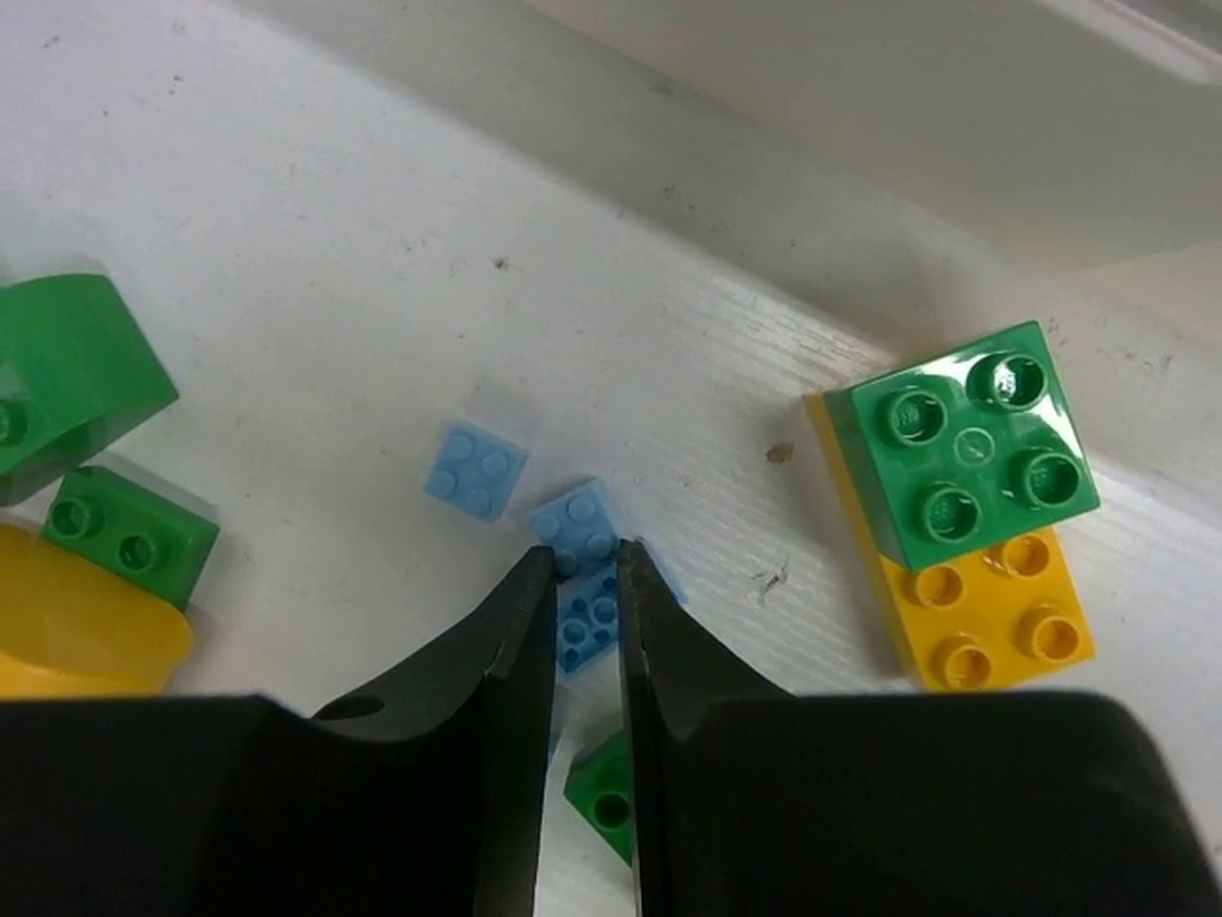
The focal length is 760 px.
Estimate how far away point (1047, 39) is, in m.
0.080
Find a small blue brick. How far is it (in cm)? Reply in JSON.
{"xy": [478, 469], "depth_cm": 16.0}
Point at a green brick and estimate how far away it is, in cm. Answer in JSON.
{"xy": [961, 447], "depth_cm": 11.7}
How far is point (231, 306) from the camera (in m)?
0.163
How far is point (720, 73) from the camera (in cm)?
13.7
